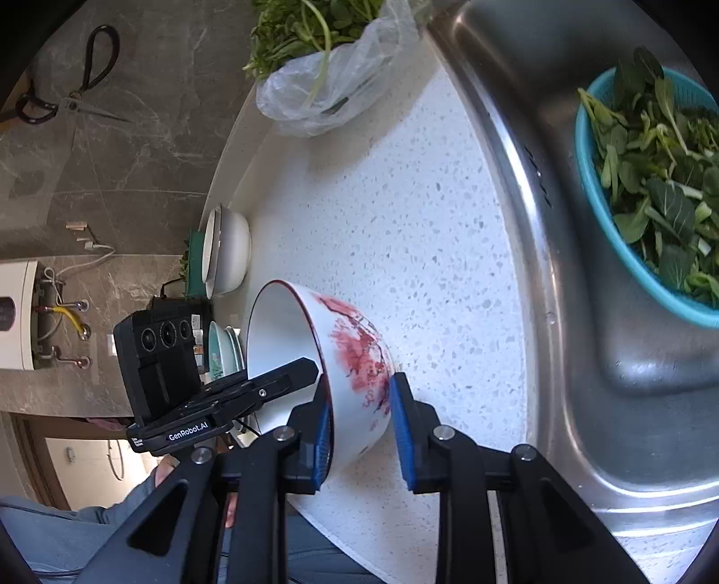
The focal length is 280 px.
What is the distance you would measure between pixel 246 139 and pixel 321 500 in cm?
51.7

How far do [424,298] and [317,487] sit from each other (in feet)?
0.303

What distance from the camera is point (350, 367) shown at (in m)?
0.106

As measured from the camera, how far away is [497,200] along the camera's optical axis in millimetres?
94

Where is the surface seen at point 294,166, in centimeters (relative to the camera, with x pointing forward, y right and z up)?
(26.1, -7.1, 15.4)

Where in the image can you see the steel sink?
(584,270)

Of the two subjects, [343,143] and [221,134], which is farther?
[221,134]

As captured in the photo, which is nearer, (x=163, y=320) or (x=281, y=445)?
(x=281, y=445)

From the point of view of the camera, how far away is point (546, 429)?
8.3 cm

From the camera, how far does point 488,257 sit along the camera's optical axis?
0.325 ft

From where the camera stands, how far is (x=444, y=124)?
0.111 m

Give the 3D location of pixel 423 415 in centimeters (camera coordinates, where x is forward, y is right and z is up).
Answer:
(8.9, 2.2, -3.7)

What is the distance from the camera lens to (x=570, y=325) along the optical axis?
0.274ft

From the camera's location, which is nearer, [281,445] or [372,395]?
[281,445]

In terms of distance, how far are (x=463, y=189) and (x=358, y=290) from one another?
86 millimetres

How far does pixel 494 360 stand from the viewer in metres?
0.096

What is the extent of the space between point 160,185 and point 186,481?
625 mm

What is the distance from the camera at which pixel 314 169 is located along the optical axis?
22.2cm
